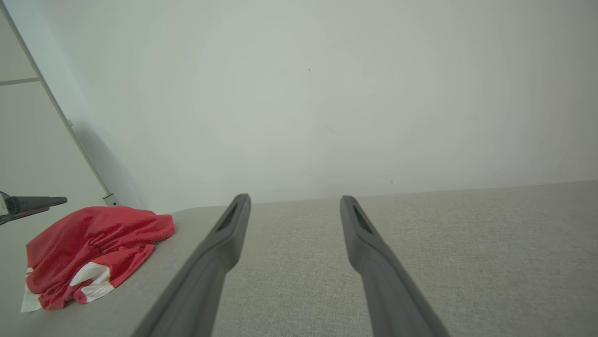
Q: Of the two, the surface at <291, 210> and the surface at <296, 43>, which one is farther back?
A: Farther: the surface at <296, 43>
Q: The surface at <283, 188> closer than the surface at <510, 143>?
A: No.
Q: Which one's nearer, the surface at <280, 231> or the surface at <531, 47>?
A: Closer: the surface at <280, 231>
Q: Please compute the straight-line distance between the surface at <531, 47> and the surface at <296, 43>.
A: 482 mm or so.
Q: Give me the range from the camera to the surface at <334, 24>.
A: About 520 mm from the camera.
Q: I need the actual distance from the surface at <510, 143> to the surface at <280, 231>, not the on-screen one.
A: Somewhere around 537 mm.
